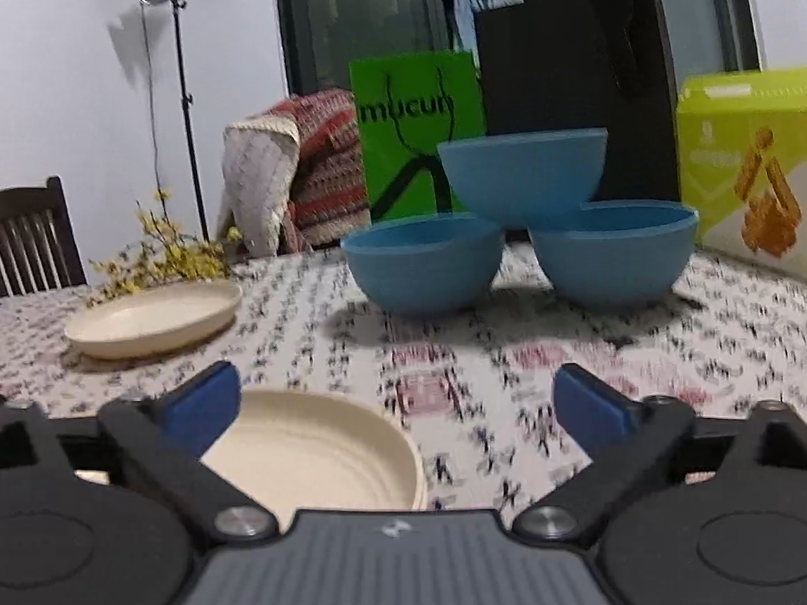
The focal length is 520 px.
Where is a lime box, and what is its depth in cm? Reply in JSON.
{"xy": [748, 160], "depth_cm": 44.2}
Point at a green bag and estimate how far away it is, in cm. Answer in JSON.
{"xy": [415, 139], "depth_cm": 70.4}
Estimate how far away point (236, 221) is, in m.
1.323
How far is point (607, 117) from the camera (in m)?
0.605
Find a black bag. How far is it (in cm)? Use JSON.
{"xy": [573, 76], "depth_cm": 62.0}
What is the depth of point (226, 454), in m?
0.244
